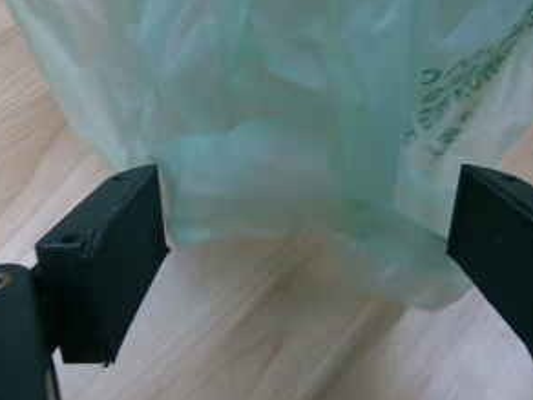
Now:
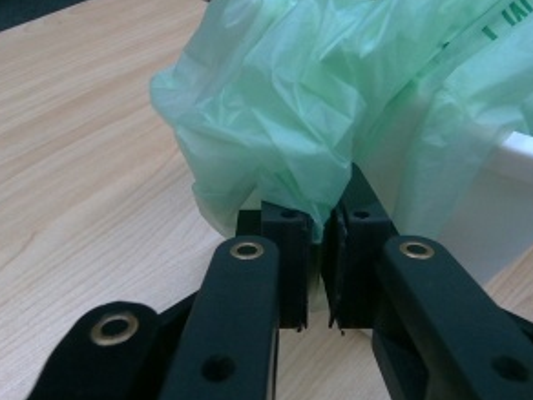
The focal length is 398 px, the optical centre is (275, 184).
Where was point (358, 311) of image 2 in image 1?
on the gripper
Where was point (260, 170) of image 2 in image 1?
moved
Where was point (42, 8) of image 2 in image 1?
out of view
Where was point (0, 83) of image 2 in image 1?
out of view
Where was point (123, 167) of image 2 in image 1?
out of view
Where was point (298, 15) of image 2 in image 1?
out of view
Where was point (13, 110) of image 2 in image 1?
out of view
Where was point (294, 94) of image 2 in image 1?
out of view
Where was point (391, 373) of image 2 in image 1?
on the gripper
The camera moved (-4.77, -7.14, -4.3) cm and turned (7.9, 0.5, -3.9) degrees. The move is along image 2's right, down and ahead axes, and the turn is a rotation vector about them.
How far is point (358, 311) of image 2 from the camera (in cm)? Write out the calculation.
Same point in image 1: it moves with the camera, so can't triangulate
Estimated depth ≈ 8.6 cm
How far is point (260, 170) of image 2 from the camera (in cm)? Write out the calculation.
Same point in image 1: it moved, so can't triangulate
Estimated depth ≈ 9.5 cm
